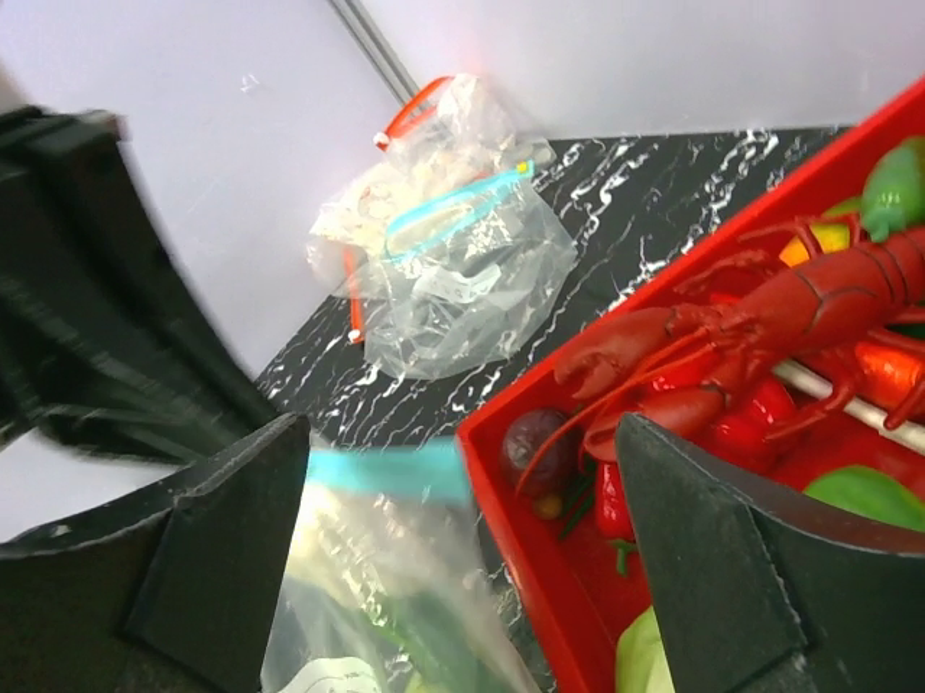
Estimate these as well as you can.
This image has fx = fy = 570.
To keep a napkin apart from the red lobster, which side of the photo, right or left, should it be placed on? Left.
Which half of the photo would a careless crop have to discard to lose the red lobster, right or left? Right.
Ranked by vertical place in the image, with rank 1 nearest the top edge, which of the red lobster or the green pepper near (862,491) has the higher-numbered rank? The green pepper.
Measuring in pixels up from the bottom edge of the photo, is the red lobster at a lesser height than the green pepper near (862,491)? No.
